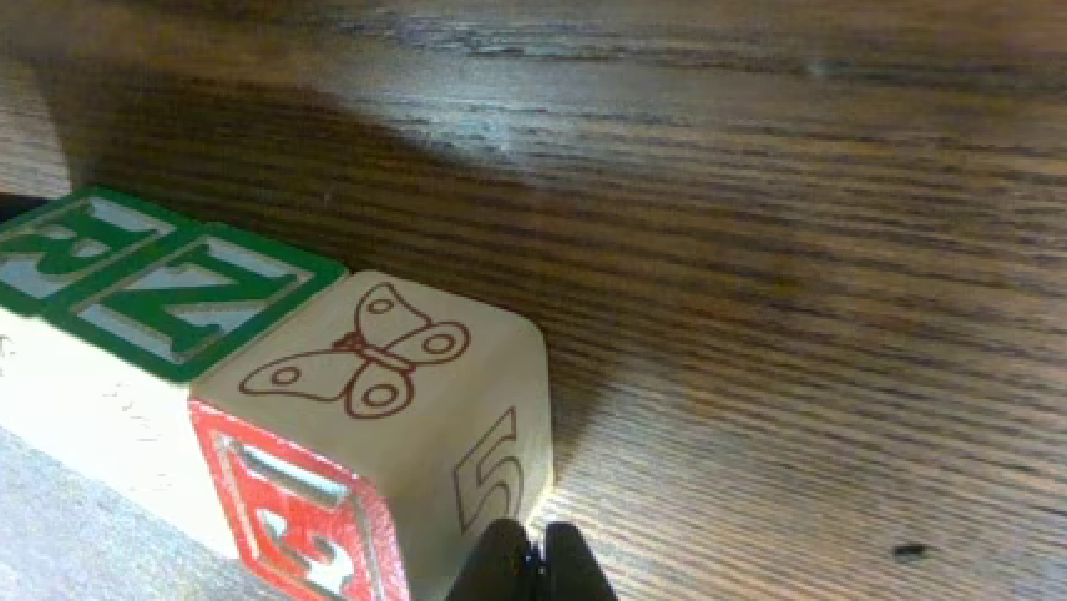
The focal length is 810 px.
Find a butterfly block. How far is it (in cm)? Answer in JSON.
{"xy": [372, 417], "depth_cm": 8.6}
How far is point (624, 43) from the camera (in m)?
0.076
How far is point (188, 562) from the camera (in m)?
0.206
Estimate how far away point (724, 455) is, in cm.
9.4
